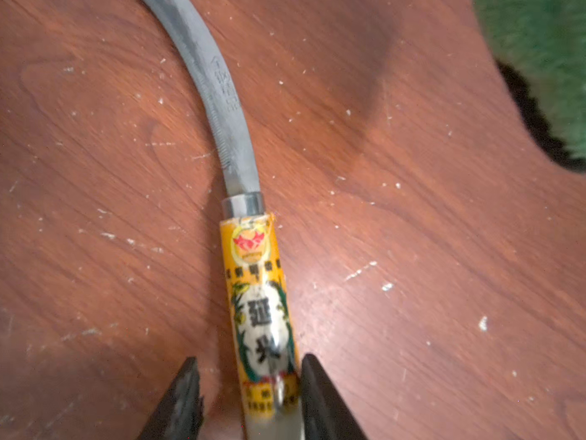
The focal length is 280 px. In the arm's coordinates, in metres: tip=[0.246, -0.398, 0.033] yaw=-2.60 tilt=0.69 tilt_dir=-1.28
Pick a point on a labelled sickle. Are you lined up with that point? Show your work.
Labelled sickle: at (258, 315)
Spot straight below the gripper: (252, 365)
Gap right in the image ≈ 0.000 m
Gap up in the image ≈ 0.016 m
Image right, in the arm's axes = (cos(yaw), sin(yaw)) = (cos(-2.60), sin(-2.60)) = (-0.857, -0.516)
Image up, in the arm's axes = (-sin(yaw), cos(yaw)) = (0.516, -0.857)
Move = gap right * image right + gap up * image up = 0.000 * (-0.857, -0.516) + 0.016 * (0.516, -0.857) = (0.008, -0.014) m
Target = tip + move = (0.246, -0.398) + (0.008, -0.014) = (0.254, -0.412) m
Length of the move = sqrt(0.008^2 + (-0.014)^2) = 0.016 m
Lined up (within 0.02 m)? 0.016 < 0.02, so yes
